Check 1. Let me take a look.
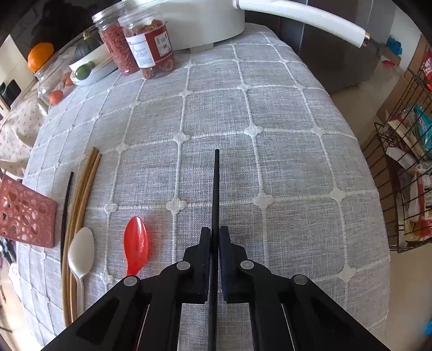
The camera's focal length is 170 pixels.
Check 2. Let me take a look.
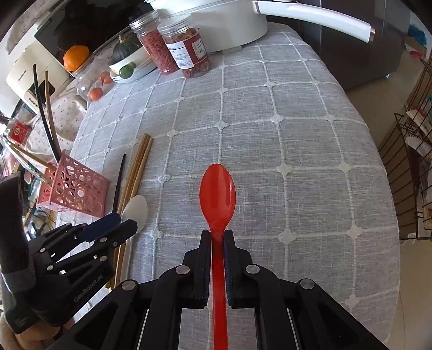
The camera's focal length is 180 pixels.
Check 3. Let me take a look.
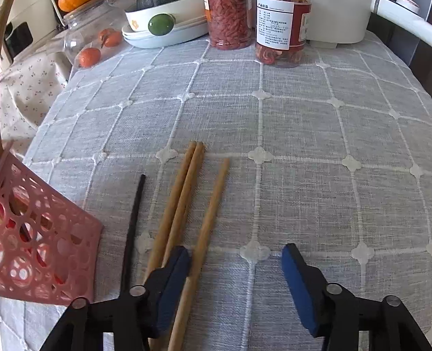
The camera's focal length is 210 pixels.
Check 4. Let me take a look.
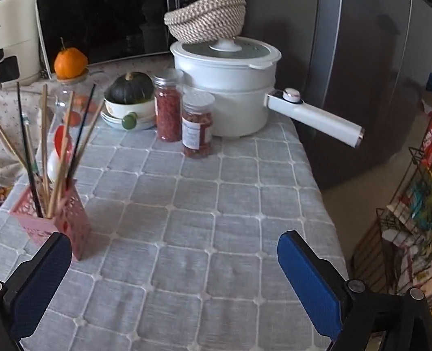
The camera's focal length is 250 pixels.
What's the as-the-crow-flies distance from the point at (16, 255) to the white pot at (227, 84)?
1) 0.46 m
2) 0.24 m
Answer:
1
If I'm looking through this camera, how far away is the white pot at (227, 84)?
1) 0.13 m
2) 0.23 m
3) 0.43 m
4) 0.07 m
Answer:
3
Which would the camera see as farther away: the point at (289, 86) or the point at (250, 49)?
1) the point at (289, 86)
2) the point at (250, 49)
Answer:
1
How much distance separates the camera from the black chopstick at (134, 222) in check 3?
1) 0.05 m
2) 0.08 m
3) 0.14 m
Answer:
3
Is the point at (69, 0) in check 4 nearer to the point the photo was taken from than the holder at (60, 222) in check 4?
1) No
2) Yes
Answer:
1
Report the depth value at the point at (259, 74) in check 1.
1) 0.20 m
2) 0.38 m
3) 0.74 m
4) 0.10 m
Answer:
1
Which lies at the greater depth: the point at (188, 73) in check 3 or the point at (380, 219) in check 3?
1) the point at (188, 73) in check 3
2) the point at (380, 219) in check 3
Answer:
1
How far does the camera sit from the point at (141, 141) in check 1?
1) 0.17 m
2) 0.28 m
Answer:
1
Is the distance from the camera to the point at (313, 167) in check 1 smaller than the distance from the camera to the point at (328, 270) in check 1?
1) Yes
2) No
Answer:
2
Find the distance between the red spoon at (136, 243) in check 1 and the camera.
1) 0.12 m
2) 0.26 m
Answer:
1
